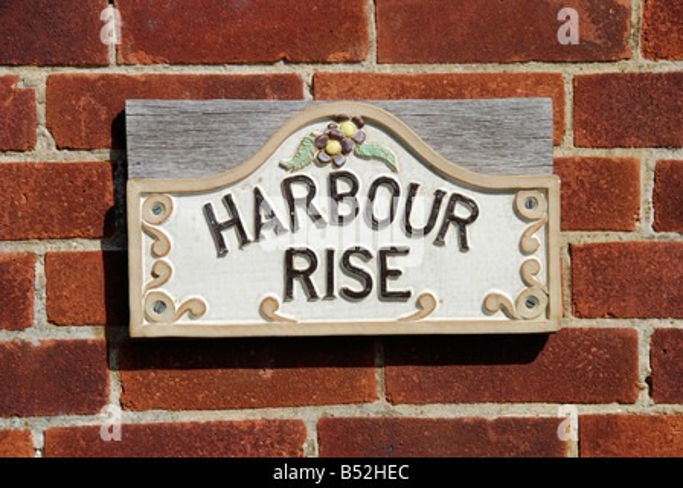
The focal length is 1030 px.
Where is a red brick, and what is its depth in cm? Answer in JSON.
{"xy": [182, 441], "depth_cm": 85.7}
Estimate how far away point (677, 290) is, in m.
0.858
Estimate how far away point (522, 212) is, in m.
0.839
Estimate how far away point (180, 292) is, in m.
0.837
